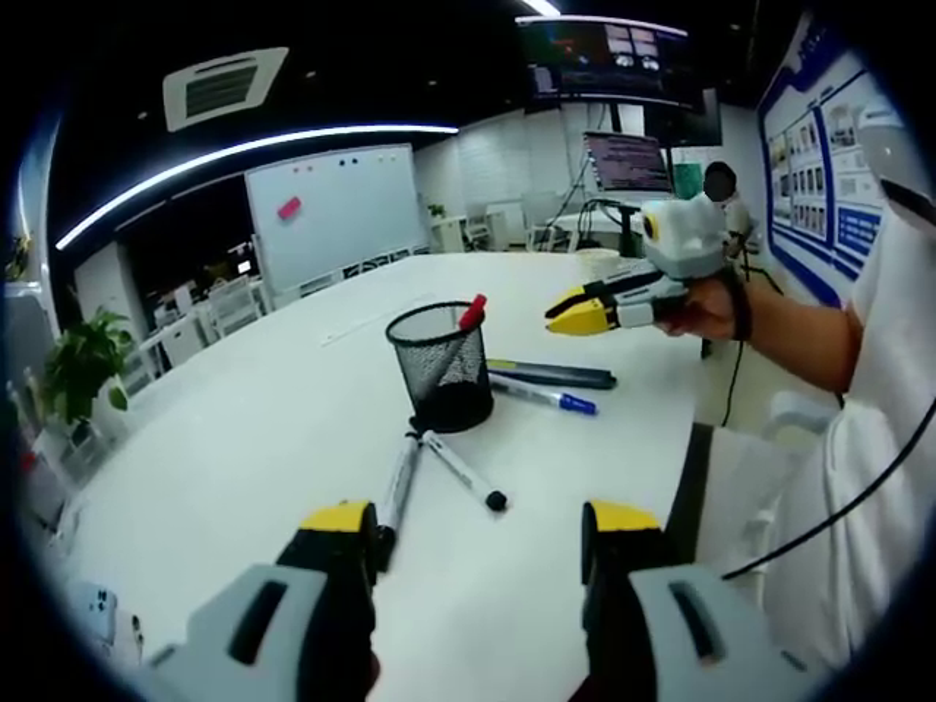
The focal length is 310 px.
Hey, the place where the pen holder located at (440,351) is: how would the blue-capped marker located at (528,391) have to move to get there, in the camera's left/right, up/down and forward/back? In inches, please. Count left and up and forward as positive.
[3.1, 1.5, -2.6]
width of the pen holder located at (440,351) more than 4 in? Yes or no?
No.
